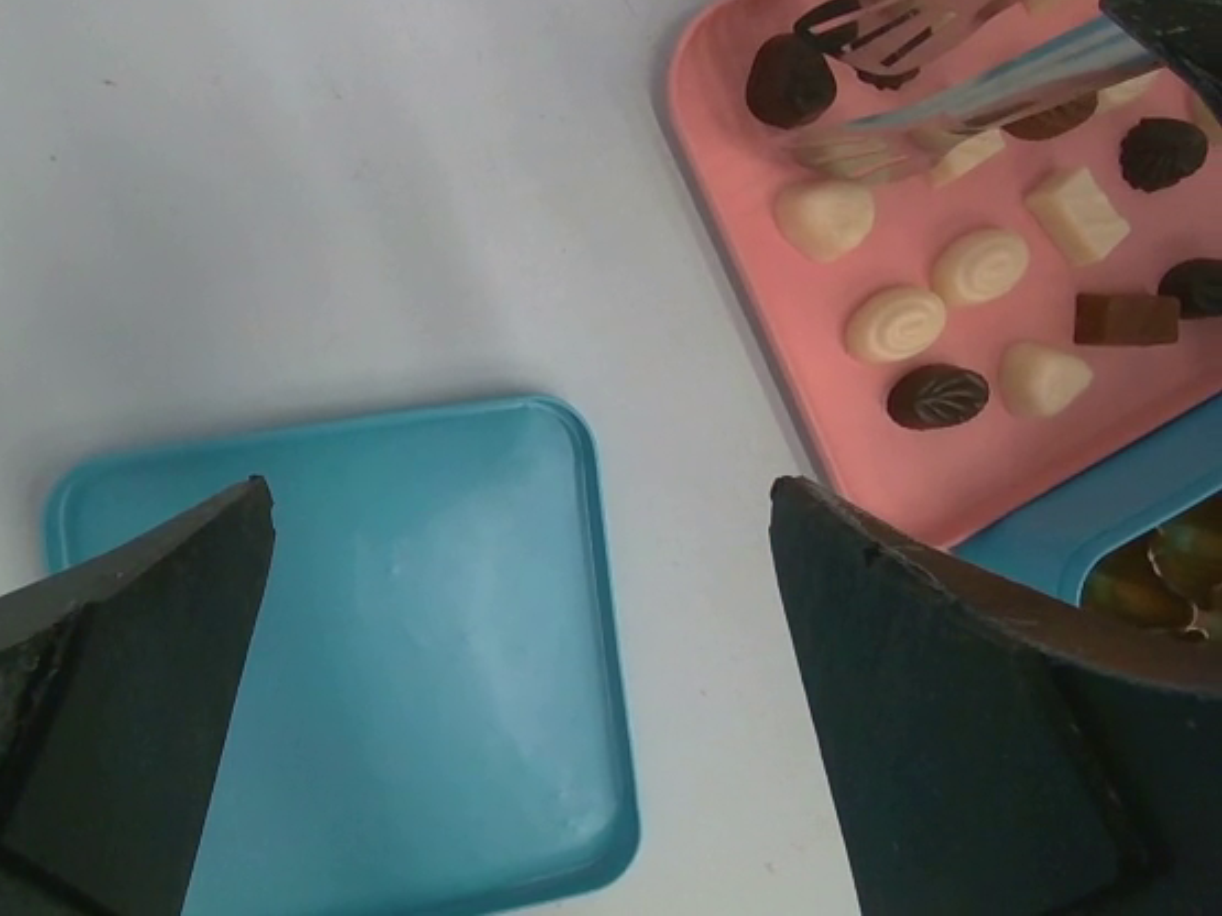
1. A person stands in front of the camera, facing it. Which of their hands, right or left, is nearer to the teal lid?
Right.
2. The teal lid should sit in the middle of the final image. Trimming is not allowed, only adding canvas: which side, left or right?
Left.
